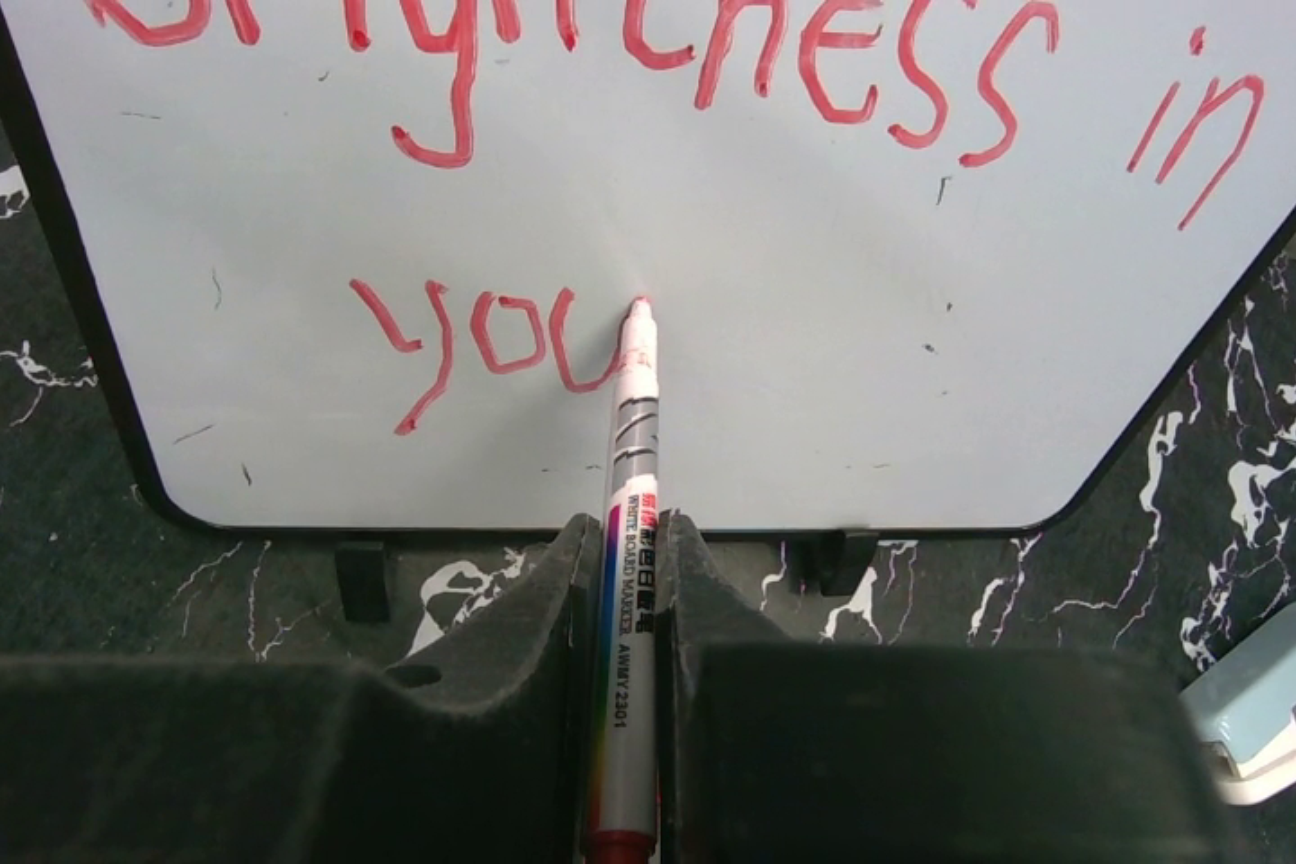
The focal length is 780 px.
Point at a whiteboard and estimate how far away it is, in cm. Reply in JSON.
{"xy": [936, 260], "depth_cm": 19.8}
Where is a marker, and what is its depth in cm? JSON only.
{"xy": [623, 773], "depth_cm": 10.5}
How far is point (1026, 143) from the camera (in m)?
0.178
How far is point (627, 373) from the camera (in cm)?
17.2
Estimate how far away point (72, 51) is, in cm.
13.8
